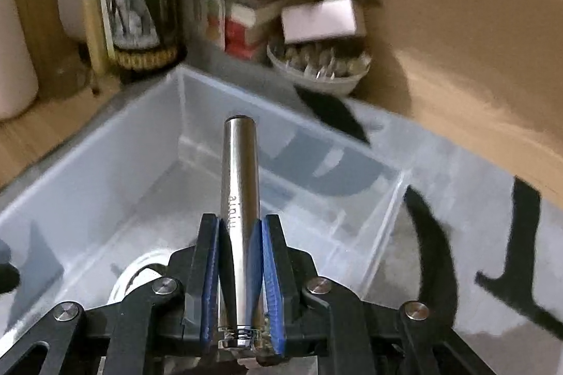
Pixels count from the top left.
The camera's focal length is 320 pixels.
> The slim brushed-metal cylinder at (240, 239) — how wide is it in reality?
That'd be about 14 millimetres.
